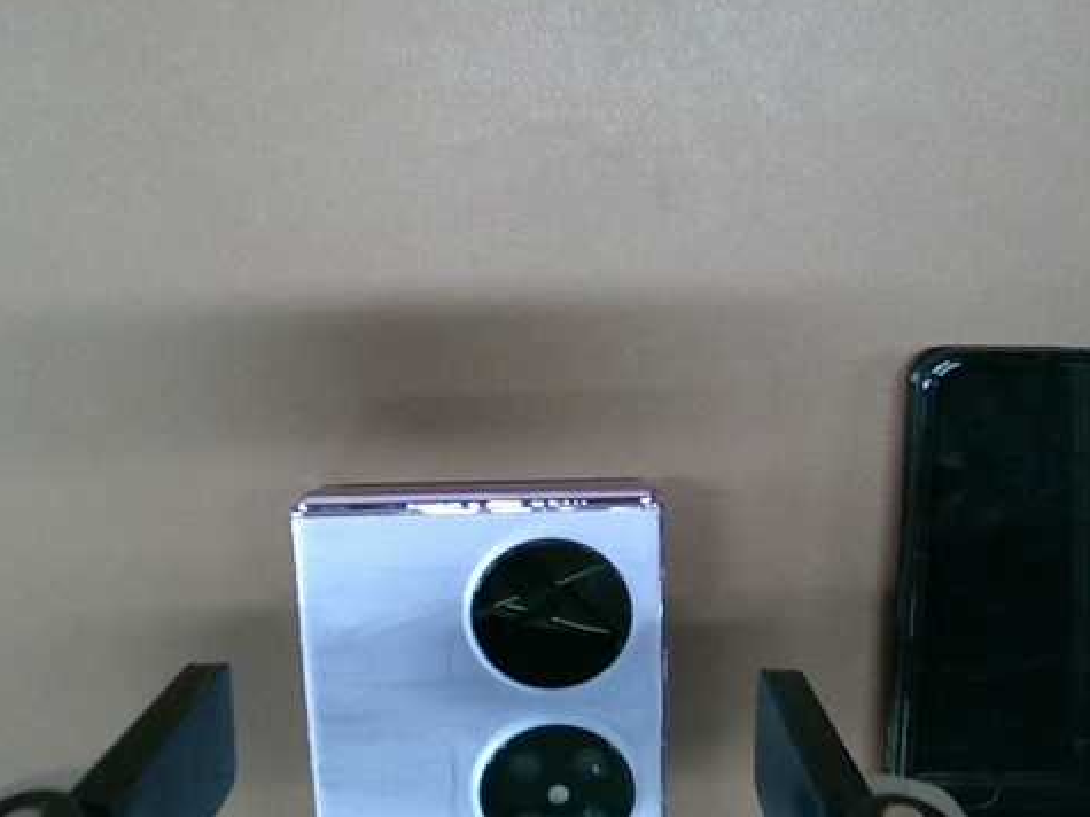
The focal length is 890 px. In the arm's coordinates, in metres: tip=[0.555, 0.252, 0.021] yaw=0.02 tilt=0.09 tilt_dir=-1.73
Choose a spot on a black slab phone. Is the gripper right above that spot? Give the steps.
Black slab phone: at (1084, 485)
Going straight down, the gripper lands at: (503, 650)
Error right in the picture ≈ 0.120 m
Error up in the picture ≈ 0.030 m
Picture right, in the arm's axes = (cos(yaw), sin(yaw)) = (cos(0.02), sin(0.02)) = (1.000, 0.020)
Picture up, in the arm's axes = (-sin(yaw), cos(yaw)) = (-0.020, 1.000)
Move = error right × picture right + error up × picture up = 0.120 × (1.000, 0.020) + 0.030 × (-0.020, 1.000) = (0.119, 0.032) m
Goal = tip + move = (0.555, 0.252) + (0.119, 0.032) = (0.674, 0.284) m
Length of the move = √(0.119² + 0.032²) = 0.123 m
Lined up (within 0.02 m)? 0.123 ≥ 0.02, so no
